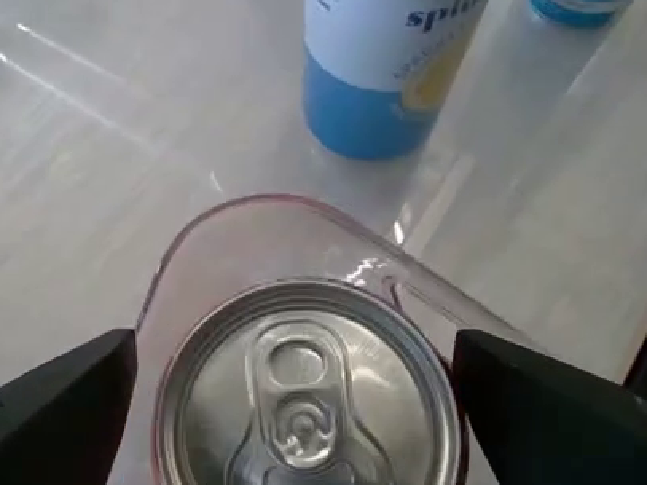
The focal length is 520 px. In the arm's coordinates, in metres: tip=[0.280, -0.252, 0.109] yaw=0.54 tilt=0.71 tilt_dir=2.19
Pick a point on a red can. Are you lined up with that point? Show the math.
Red can: pixel (300, 436)
Spot straight below the gripper: (303, 354)
Error right in the picture ≈ -0.002 m
Error up in the picture ≈ -0.016 m
Picture right, in the arm's axes = (cos(yaw), sin(yaw)) = (cos(0.54), sin(0.54)) = (0.858, 0.514)
Picture up, in the arm's axes = (-sin(yaw), cos(yaw)) = (-0.514, 0.858)
Move = error right * picture right + error up * picture up = -0.002 * (0.858, 0.514) + (-0.016) * (-0.514, 0.858) = (0.007, -0.015) m
New position = tip + move = (0.280, -0.252) + (0.007, -0.015) = (0.287, -0.267) m
Distance to move = sqrt(0.007^2 + (-0.015)^2) = 0.017 m
Lined up (within 0.02 m)? 0.017 < 0.02, so yes
